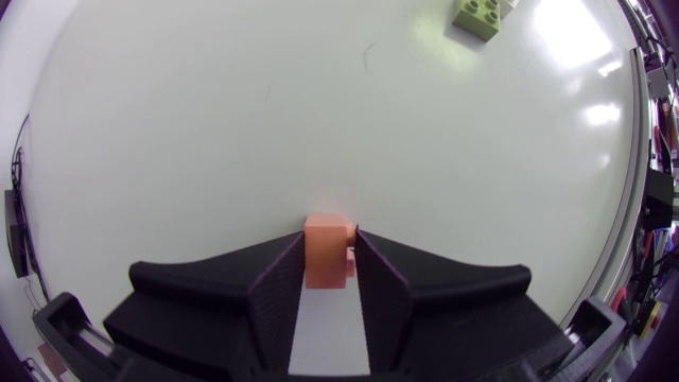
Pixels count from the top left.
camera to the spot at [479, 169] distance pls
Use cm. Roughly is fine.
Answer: Around 13 cm.
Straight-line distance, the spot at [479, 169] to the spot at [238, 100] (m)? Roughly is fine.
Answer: Best guess: 0.16 m.
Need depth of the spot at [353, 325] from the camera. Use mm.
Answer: 132 mm.
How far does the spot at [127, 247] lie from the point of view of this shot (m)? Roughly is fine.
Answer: Depth: 0.14 m.
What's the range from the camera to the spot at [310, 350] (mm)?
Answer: 134 mm or so.
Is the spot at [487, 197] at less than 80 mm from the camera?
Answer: No
